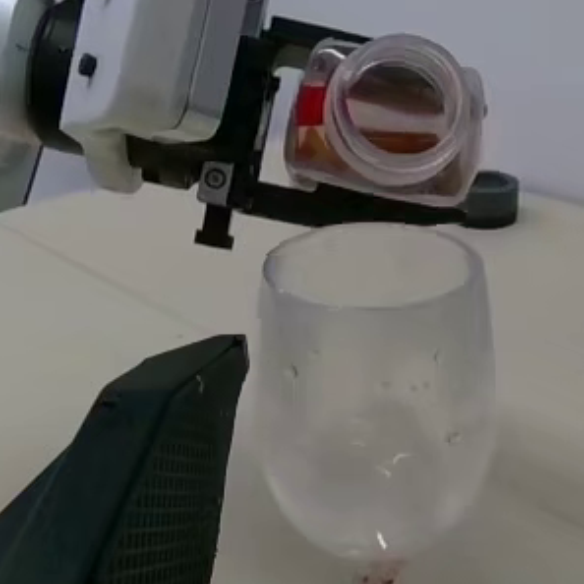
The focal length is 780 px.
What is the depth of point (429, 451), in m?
0.211
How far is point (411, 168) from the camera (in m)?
0.203
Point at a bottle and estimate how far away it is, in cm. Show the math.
Position in the image: (390, 111)
Edges: (295, 101), (480, 128)
Apparent size = √((480 − 295)² + (128 − 101)²) = 187 px
True size ≈ 4.9 cm
Distance = focal length × true size ÷ apparent size = 780 × 4.9 ÷ 187 = 20.4 cm
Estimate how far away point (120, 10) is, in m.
0.190
